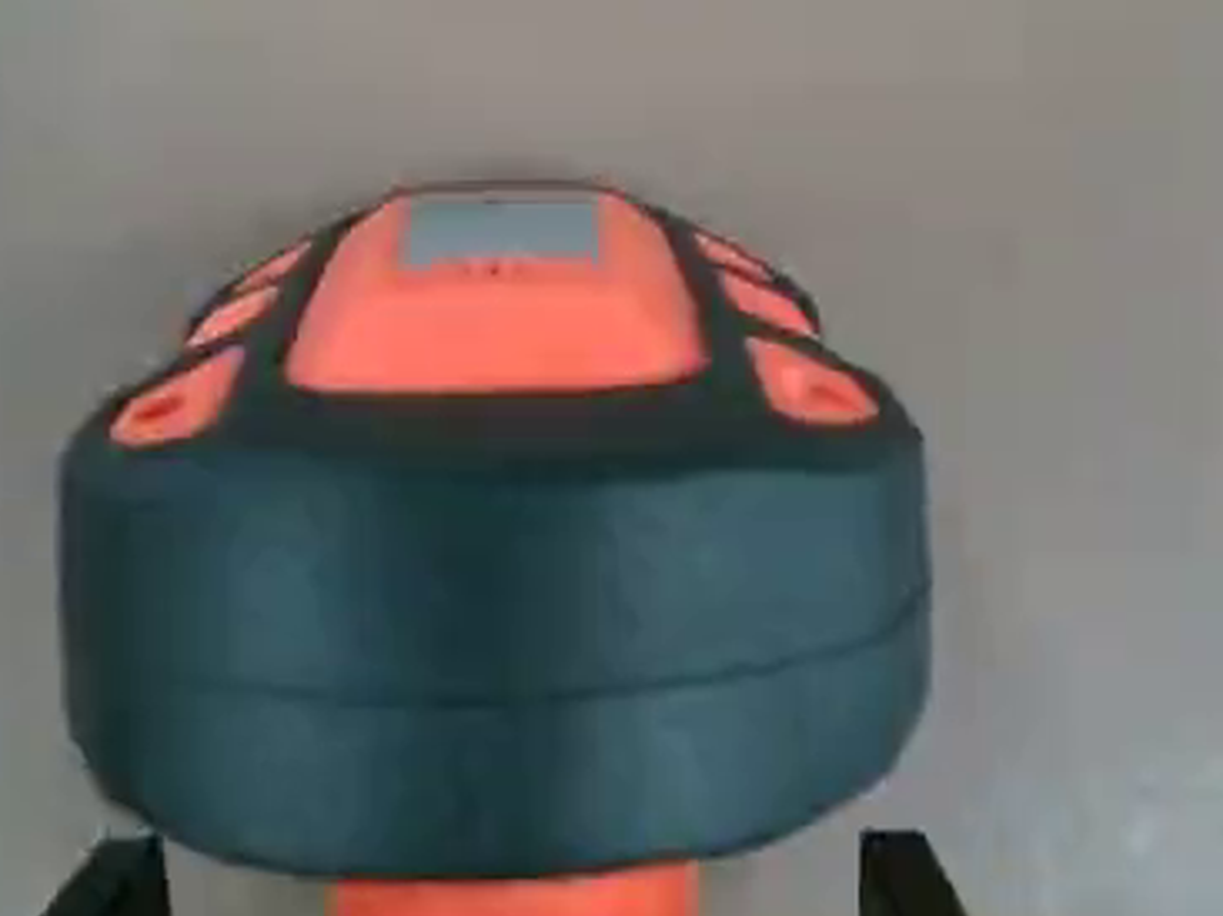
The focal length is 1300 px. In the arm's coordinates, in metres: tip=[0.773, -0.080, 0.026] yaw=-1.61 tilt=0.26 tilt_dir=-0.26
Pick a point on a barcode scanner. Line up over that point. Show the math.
Barcode scanner: at (496, 566)
Going straight down, the gripper lands at: (524, 856)
Offset right in the picture ≈ -0.002 m
Offset up in the picture ≈ 0.034 m
Picture right, in the arm's axes = (cos(yaw), sin(yaw)) = (cos(-1.61), sin(-1.61)) = (-0.039, -0.999)
Picture up, in the arm's axes = (-sin(yaw), cos(yaw)) = (0.999, -0.039)
Move = offset right × picture right + offset up × picture up = -0.002 × (-0.039, -0.999) + 0.034 × (0.999, -0.039) = (0.034, 0.001) m
Goal = tip + move = (0.773, -0.080) + (0.034, 0.001) = (0.807, -0.079) m
Distance to move = √(0.034² + 0.001²) = 0.034 m
Already lined up (within 0.02 m)? 0.034 ≥ 0.02, so no
